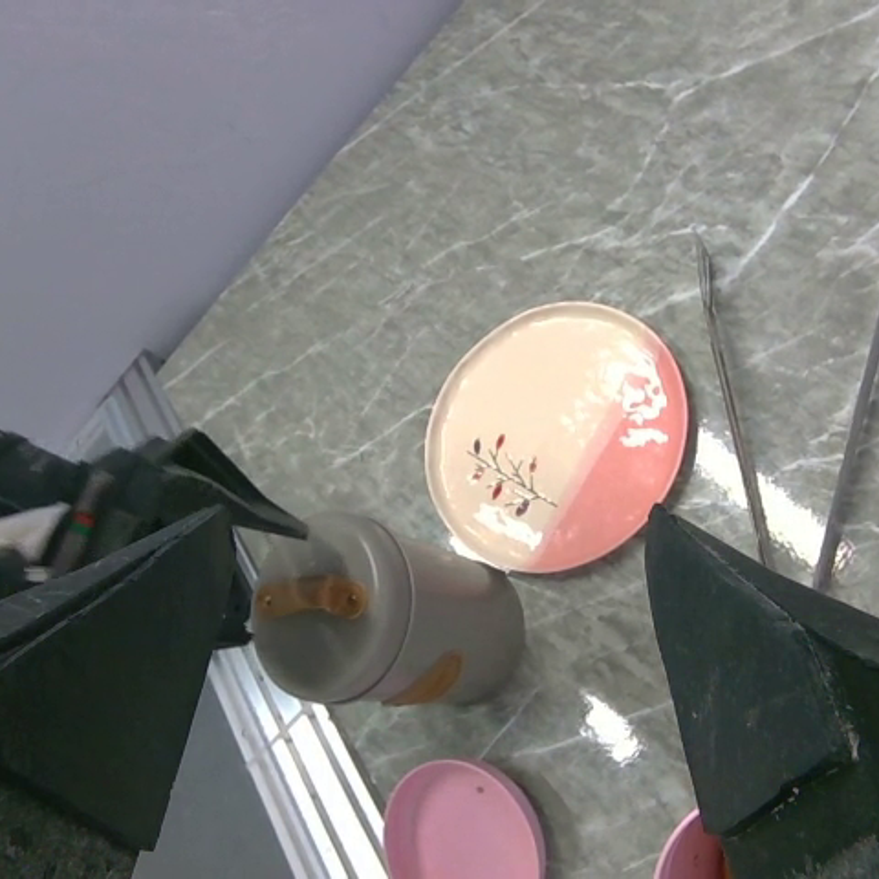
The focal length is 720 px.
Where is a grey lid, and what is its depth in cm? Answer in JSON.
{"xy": [323, 658], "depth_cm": 38.7}
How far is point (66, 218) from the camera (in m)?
0.727
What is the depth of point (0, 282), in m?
0.729
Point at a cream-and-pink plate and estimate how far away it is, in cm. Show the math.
Location: (559, 420)
Opposite edges: (457, 537), (657, 338)
Size in the image = √((657 − 457)² + (537 − 338)²) = 282 px
Actual size ≈ 20.7 cm
Distance from the camera = focal length × actual size / size in the image = 720 × 20.7 / 282 = 52.9 cm
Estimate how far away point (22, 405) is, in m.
0.825
